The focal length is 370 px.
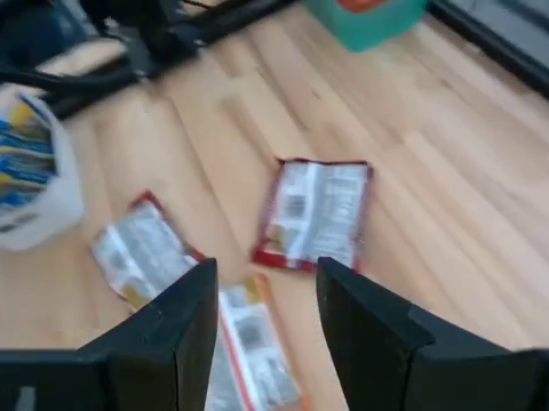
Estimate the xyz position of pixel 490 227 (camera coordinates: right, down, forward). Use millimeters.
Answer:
(214, 23, 395)

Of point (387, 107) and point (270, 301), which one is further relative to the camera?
point (387, 107)

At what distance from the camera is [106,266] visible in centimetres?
40.1

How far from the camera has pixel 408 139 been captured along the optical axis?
1.512 feet

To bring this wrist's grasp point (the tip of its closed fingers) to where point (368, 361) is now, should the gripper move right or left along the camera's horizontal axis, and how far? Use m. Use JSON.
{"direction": "right", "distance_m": 0.020}

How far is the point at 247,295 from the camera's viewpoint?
36.6 centimetres

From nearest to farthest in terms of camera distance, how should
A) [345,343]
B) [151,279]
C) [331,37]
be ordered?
[345,343] < [151,279] < [331,37]

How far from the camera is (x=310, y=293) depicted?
1.278 feet

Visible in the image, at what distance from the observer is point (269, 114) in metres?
0.519

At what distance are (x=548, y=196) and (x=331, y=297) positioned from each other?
15.80 inches

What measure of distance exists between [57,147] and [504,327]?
55.9 cm

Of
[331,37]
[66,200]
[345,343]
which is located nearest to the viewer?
[345,343]

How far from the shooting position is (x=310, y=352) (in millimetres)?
362

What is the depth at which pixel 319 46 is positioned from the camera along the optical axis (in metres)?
0.569

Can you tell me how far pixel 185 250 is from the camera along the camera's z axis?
40.0cm

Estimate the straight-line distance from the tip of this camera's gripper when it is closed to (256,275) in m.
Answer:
0.304

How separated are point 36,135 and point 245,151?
0.290 metres

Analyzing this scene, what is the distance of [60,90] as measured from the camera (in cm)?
55.3

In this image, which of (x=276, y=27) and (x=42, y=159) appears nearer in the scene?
(x=42, y=159)

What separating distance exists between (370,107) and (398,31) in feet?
0.471

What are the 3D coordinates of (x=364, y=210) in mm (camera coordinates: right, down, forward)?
(94, 6, 409)

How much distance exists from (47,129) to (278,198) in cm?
34.6

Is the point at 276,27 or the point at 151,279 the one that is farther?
the point at 276,27

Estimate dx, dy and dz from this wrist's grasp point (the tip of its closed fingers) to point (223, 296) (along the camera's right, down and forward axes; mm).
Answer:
(-50, 72, 257)

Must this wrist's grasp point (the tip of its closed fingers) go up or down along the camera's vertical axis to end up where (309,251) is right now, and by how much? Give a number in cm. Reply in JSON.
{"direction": "down", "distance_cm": 2.8}

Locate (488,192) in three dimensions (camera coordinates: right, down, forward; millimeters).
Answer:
(223, -13, 413)

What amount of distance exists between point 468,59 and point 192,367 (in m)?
0.553
